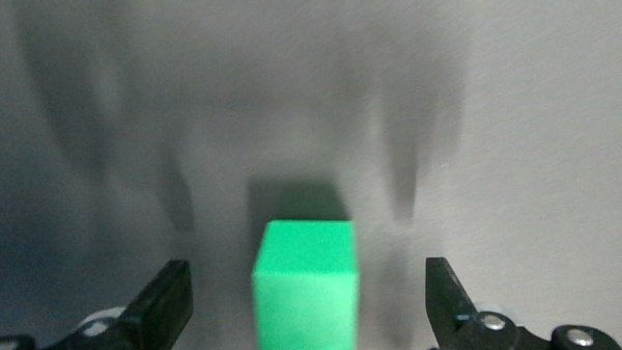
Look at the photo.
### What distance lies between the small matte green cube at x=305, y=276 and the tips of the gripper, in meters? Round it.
0.03 m, roughly.

